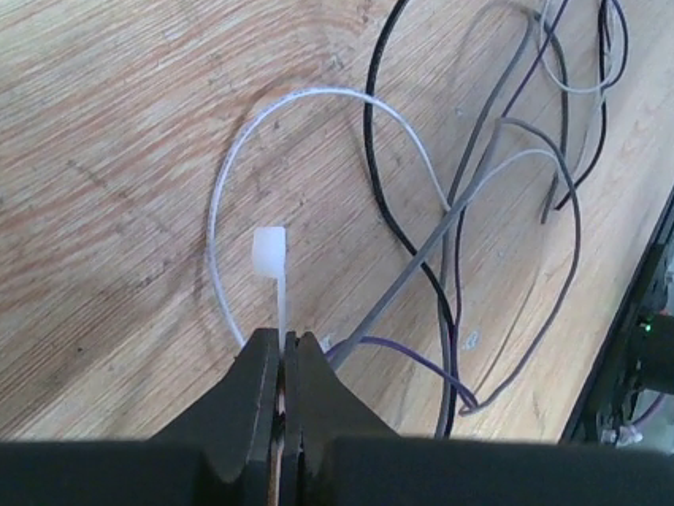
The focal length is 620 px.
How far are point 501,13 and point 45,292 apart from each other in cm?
23.8

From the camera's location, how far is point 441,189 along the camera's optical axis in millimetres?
263

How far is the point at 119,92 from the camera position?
0.454 feet

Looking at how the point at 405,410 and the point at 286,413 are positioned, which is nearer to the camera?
the point at 286,413

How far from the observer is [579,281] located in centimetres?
42.6

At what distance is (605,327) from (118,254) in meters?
0.437

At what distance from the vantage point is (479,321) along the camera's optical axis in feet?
1.013

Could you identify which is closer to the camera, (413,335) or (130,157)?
(130,157)

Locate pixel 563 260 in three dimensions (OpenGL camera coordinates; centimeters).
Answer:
(13.8, -0.5, -39.5)

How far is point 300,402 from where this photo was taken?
9.5 cm

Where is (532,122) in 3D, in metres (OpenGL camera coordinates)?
(0.099, 0.066, -0.329)

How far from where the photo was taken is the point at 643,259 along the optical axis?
0.557 m

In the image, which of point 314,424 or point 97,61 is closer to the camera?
point 314,424

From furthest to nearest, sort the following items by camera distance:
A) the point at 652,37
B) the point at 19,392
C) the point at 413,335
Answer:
the point at 652,37 > the point at 413,335 > the point at 19,392

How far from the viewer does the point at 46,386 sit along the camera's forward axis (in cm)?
13.1

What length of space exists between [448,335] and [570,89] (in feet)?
0.529

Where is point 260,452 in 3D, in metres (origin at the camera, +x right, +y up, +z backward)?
(-0.009, -0.024, -0.074)

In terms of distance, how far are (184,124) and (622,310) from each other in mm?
455

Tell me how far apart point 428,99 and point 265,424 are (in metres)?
0.186

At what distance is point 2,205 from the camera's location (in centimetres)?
12.0

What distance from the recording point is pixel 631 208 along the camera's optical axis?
0.507 metres

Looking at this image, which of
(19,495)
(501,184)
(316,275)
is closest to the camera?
(19,495)
